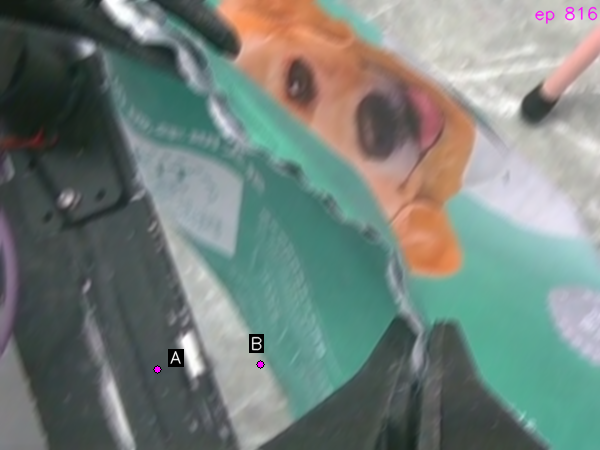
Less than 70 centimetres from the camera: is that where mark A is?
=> yes
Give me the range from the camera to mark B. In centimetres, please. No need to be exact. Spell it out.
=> forty-nine centimetres
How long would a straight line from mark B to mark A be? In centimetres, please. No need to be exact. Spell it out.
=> seven centimetres
